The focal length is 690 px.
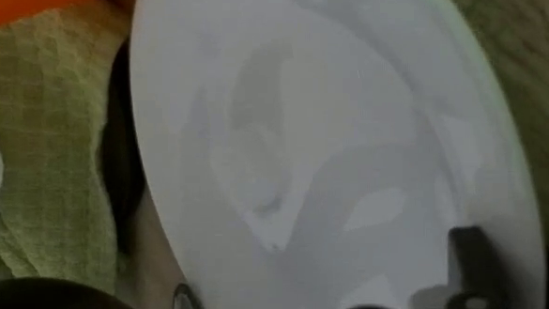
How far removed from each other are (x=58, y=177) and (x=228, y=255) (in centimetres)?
10.1

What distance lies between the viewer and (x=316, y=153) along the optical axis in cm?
20.8

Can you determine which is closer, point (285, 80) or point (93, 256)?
point (285, 80)

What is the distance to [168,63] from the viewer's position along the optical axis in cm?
23.3

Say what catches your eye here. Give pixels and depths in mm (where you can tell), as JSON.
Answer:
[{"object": "white plate", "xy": [316, 86]}, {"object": "green cloth", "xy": [44, 134], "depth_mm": 300}]

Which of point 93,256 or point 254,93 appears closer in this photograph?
point 254,93

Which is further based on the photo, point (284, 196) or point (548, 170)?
point (284, 196)

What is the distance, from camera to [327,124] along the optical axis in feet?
0.656

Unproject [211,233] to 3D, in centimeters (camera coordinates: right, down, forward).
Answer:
(-2.2, 2.9, 25.5)

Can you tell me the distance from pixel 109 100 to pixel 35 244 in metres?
0.091

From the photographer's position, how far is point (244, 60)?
21.5cm

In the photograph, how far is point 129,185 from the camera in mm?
313

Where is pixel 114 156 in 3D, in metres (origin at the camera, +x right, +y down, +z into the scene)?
(-0.066, 0.001, 0.304)

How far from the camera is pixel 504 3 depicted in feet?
0.474

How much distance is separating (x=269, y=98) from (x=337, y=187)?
0.035m

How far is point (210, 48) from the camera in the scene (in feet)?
0.721

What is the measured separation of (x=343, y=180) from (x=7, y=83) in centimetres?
15.6

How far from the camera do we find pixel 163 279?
0.326m
